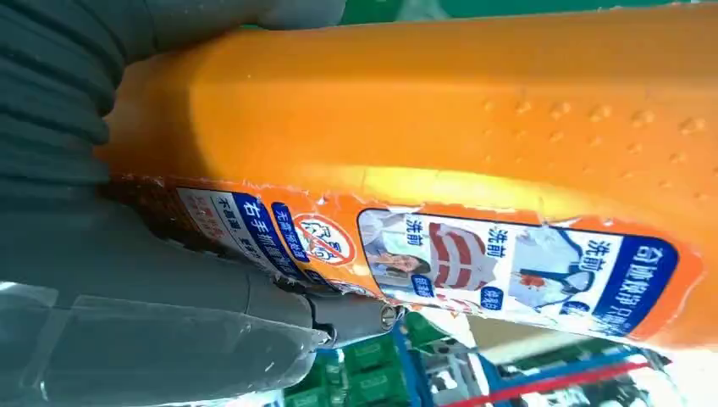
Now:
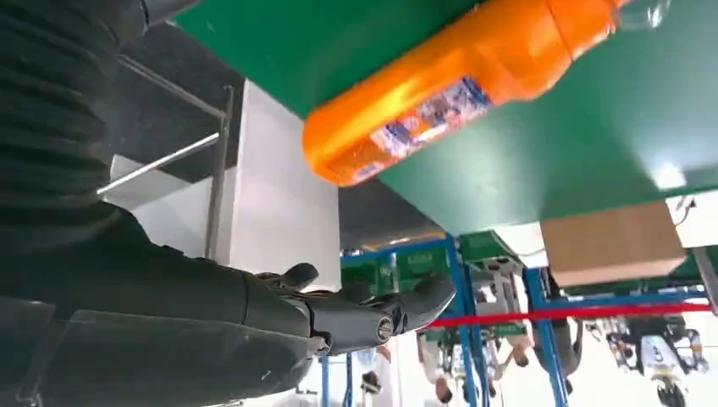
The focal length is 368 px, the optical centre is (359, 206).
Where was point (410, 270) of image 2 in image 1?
[358, 364]
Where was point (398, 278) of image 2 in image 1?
[346, 376]
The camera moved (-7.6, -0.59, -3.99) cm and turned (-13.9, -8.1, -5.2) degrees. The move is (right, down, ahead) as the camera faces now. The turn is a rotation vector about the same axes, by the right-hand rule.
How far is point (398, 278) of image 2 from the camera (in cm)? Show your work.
Match in image 1: (346, 376)
Lens distortion: small
Without the rotation = (346, 376) rotated by (13.9, 8.1, 5.2) degrees = (387, 278)
Parallax in x = 387 − 398 = -11 px
Pixels from centre = 387 − 359 = 28 px
Depth = (focal length × move right − pixels from centre × move ahead) ÷ parallax = (368 × (-7.6) − 28 × (-3.99)) ÷ (-11) = (-2796.8 − (-111.72)) ÷ (-11) = -2685.08 ÷ (-11) = 244.1 cm
